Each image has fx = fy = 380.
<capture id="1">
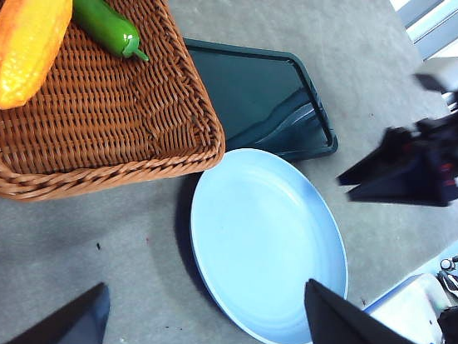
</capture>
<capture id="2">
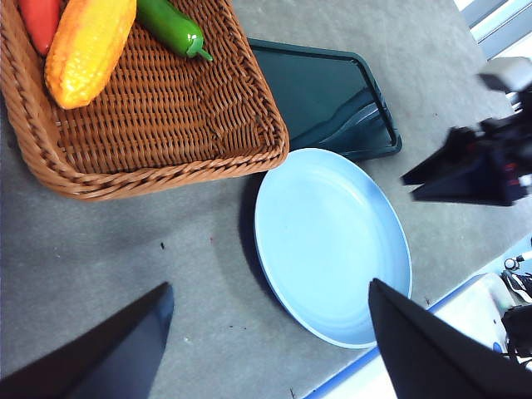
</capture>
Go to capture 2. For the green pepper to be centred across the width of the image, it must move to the right.
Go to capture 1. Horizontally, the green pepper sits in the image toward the left.
